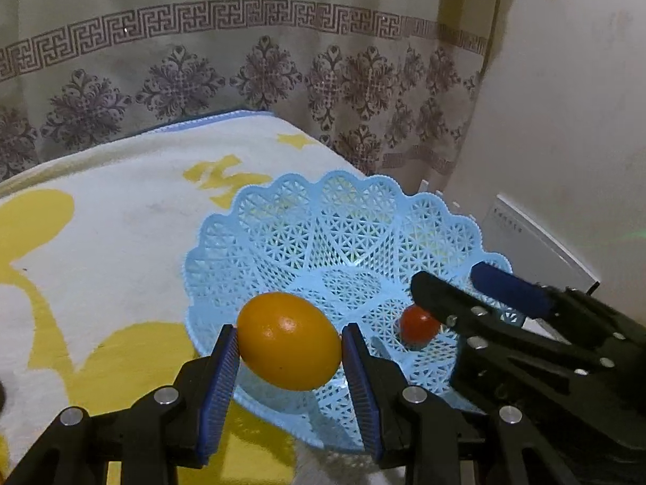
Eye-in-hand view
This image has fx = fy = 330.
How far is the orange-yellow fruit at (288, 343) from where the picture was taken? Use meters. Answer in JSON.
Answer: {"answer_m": 0.109}
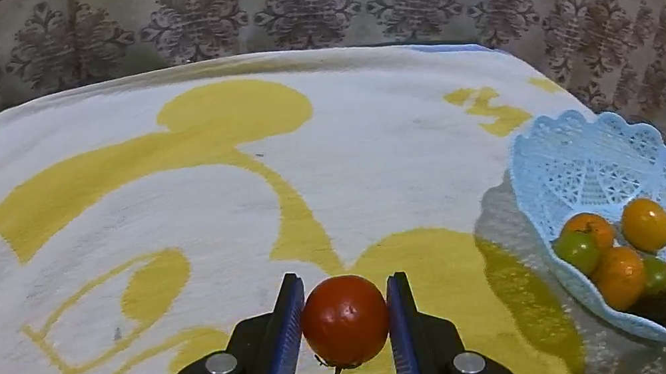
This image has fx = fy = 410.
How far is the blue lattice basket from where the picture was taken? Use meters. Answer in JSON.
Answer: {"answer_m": 0.295}
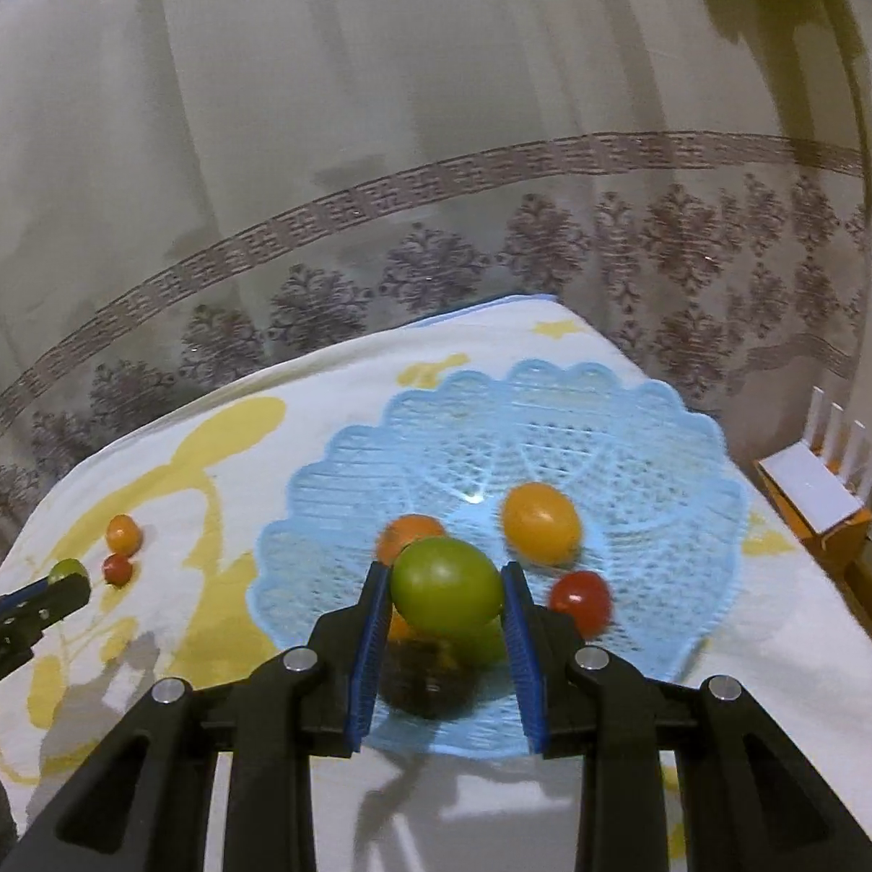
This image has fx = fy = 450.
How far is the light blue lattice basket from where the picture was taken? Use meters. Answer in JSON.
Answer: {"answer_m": 0.206}
